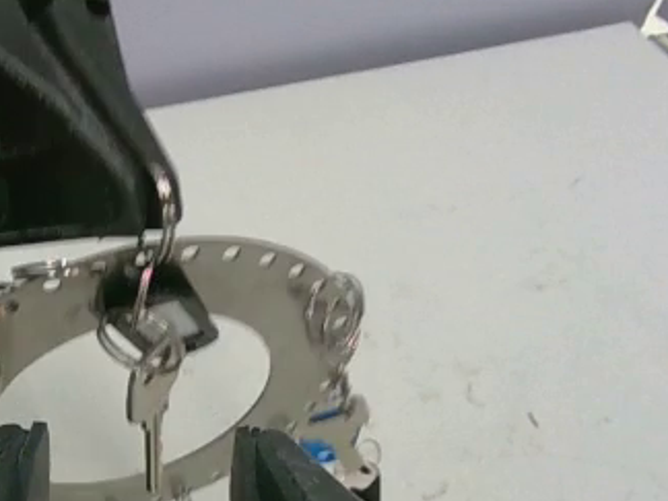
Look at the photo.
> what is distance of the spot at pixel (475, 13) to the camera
approx. 92.3 cm
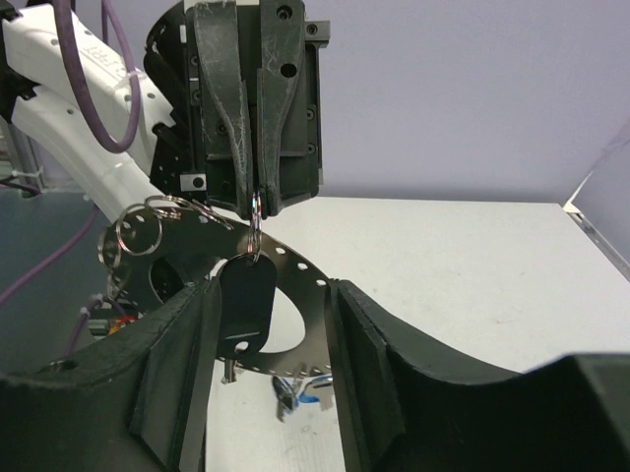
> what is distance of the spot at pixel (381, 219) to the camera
approx. 78.4 cm
